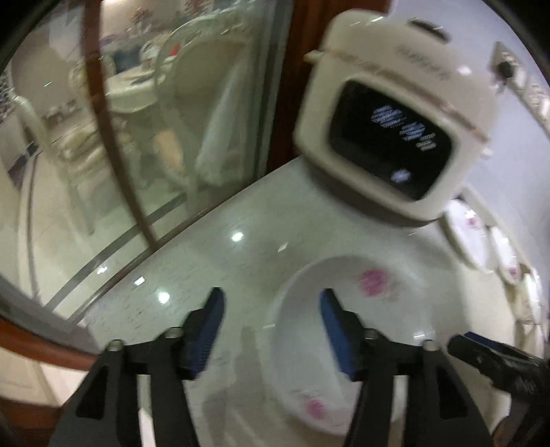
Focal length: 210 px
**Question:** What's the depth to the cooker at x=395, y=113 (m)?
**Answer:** around 0.134 m

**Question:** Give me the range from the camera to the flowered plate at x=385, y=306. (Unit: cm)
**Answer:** around 16.5 cm

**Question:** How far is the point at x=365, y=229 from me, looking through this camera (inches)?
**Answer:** around 9.0 in

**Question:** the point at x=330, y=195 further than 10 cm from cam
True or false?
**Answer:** true

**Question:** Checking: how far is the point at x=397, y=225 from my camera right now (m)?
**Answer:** around 0.239 m

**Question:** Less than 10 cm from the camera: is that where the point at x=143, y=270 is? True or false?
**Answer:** false

